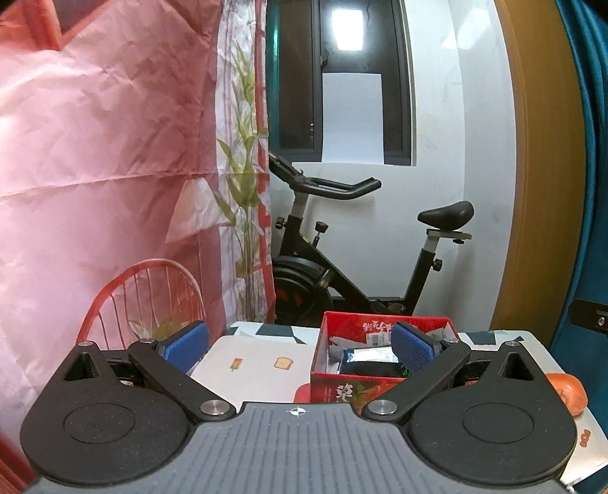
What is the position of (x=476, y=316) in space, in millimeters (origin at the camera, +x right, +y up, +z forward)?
(754, -256, 1023)

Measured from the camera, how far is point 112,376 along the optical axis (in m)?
0.065

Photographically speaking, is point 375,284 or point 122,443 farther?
point 375,284

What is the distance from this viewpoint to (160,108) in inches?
16.54

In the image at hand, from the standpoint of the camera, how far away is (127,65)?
1.018 feet

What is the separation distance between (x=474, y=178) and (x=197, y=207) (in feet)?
3.874

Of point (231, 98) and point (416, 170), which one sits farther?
point (416, 170)

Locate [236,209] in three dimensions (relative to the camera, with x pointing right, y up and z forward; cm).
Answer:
(-18.3, 13.7, 81.0)

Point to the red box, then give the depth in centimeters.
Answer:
(353, 391), 44.0 centimeters

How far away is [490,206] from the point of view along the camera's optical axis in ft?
3.120

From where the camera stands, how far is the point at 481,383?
0.061 meters

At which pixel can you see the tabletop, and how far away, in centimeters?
(262, 365), 64.9 centimeters

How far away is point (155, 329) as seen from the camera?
0.470 m

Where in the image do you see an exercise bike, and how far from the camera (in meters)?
(327, 268), 1.213 meters

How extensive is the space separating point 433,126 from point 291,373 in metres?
1.271

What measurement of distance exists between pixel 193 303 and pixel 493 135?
46.93 inches

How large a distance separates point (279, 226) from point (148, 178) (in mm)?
791

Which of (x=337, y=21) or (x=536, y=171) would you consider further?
(x=337, y=21)

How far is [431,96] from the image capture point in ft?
3.751

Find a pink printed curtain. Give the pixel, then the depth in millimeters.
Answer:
(114, 152), 336 millimeters

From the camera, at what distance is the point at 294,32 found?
4.408 feet
